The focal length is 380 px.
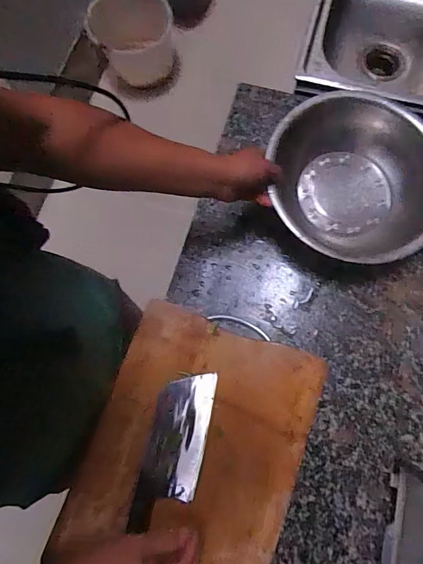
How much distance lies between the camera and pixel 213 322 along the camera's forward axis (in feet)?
1.98

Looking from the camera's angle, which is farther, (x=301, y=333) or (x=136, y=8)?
(x=136, y=8)

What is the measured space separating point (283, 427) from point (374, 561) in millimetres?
211

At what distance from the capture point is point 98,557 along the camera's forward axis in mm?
437

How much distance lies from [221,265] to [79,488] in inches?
14.91

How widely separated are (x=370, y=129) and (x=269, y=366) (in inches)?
15.87

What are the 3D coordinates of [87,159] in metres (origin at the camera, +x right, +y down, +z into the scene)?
(-0.142, -0.143, 0.447)

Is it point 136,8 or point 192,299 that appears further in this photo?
point 136,8

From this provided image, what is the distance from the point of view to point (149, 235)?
749 millimetres

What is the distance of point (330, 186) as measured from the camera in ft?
2.06

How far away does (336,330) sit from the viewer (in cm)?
59.3

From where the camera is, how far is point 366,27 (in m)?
0.93

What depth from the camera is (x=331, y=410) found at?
1.871 ft

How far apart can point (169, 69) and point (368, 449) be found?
1.35 m

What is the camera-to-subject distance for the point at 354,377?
1.886 ft

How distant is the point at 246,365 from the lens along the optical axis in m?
0.58

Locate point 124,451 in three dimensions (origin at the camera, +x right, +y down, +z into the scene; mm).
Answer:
(-123, 244, 585)

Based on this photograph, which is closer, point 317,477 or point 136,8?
point 317,477

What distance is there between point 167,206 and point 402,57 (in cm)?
66.8

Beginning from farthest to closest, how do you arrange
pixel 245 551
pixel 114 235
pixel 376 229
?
pixel 114 235 → pixel 376 229 → pixel 245 551

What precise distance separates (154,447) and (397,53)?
98.4cm

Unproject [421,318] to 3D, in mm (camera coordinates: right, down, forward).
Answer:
(330, 57, 575)

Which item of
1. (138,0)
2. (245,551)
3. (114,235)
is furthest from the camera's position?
(138,0)
